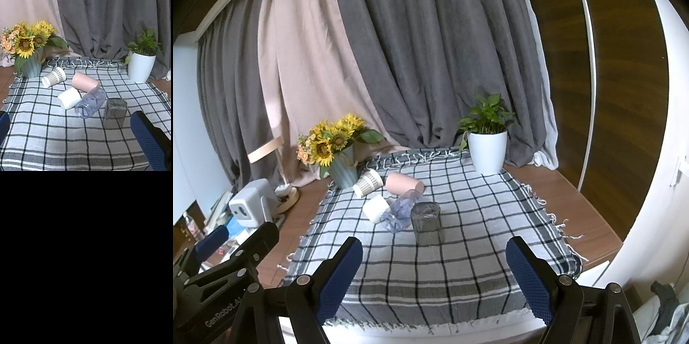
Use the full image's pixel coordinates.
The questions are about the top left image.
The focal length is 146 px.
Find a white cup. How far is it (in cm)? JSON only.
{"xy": [69, 101], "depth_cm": 50.2}
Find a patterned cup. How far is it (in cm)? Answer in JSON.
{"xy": [54, 76], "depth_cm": 64.8}
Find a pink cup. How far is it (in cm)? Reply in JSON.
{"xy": [85, 83], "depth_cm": 60.0}
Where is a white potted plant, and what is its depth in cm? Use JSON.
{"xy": [141, 67], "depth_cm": 64.8}
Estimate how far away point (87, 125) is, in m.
0.454
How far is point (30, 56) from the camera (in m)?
0.657
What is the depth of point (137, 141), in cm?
37.7
